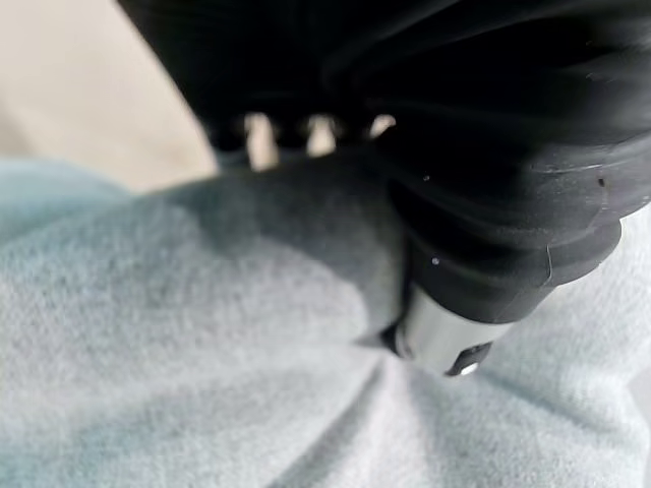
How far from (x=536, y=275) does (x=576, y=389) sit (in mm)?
58

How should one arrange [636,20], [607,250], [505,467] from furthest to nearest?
[505,467], [607,250], [636,20]

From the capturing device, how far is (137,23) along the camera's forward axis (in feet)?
0.21

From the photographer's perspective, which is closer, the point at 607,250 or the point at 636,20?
the point at 636,20

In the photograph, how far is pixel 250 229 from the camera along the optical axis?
0.241 feet

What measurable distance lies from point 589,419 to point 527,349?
0.091 feet

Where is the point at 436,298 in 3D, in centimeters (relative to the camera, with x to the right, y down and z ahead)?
(2.2, 0.8, 6.7)

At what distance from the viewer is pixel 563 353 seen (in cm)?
9.2

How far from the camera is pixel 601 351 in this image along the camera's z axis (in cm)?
9.1

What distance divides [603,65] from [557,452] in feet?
0.33

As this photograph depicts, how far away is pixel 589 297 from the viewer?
86 millimetres

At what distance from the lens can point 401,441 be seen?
0.10 metres

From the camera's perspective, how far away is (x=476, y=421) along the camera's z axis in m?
0.10

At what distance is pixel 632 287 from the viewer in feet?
0.28

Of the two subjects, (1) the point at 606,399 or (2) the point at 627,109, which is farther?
(1) the point at 606,399

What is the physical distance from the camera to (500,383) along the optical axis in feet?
0.33

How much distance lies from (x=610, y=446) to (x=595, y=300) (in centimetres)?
4.7

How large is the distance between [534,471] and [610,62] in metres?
0.10

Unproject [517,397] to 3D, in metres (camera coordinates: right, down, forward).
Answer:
(0.057, 0.042, 0.099)

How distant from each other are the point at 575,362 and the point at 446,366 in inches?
1.65

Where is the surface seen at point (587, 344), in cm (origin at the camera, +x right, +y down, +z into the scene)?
(7.2, 2.3, 9.0)

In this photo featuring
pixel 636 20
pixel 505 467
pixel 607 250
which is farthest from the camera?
pixel 505 467

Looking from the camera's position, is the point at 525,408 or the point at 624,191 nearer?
the point at 624,191
